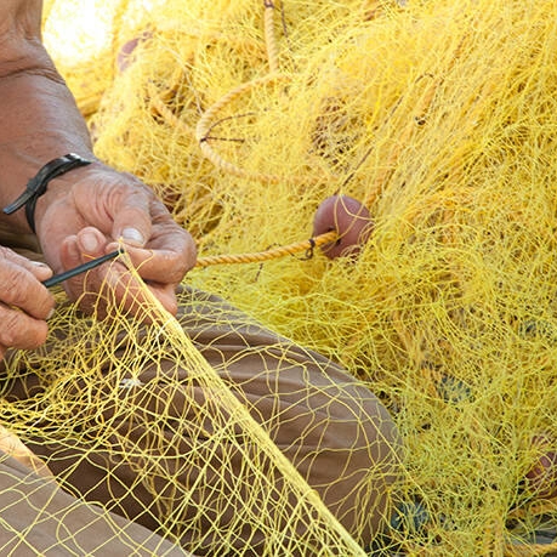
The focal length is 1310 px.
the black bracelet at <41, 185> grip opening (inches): 0.4
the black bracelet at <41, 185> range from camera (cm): 77.7
